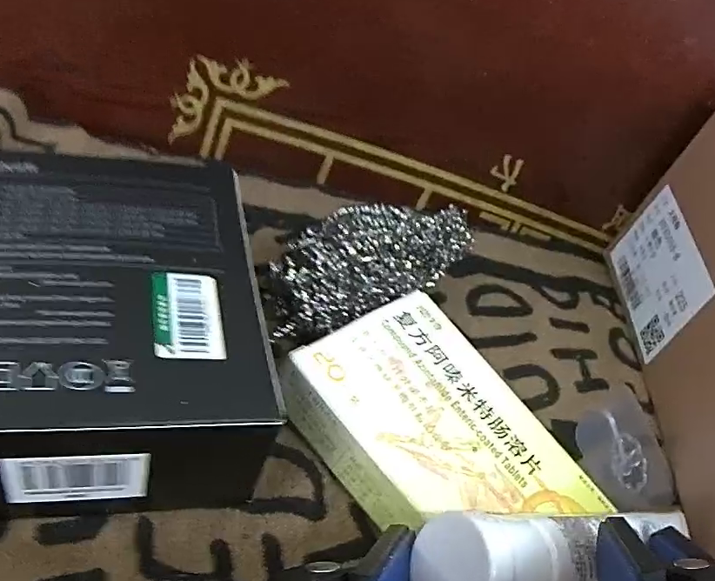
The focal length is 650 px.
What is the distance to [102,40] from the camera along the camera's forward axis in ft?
0.90

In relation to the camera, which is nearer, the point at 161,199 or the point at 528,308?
the point at 161,199

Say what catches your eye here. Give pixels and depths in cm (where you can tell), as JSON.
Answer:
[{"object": "white tube", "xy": [512, 572], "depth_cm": 12.3}, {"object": "clear plastic hook", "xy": [617, 446]}, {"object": "steel scourer", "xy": [364, 263], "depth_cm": 22.0}, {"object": "black box", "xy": [69, 333], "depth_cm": 14.5}, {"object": "yellow medicine box", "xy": [425, 420], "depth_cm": 19.5}, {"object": "dark red tabletop", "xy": [477, 11], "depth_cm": 26.9}]

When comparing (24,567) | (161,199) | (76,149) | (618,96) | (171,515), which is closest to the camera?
(24,567)

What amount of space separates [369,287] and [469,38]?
13.5cm

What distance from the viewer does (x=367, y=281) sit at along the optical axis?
219 mm

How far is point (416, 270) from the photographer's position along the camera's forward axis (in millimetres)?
232

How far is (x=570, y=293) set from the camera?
31.2 cm

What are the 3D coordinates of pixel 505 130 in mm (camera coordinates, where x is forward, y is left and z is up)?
(307, -69, 80)

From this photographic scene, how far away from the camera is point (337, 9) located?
0.886 ft

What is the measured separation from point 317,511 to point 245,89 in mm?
198

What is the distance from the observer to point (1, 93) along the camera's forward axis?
260 mm

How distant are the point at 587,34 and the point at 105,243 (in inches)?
8.89

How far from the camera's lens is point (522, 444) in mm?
200

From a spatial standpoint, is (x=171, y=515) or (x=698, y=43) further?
(x=698, y=43)

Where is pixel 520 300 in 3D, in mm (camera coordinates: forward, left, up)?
(294, -75, -4)

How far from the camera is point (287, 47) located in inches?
11.11

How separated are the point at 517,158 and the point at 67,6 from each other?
23.4cm
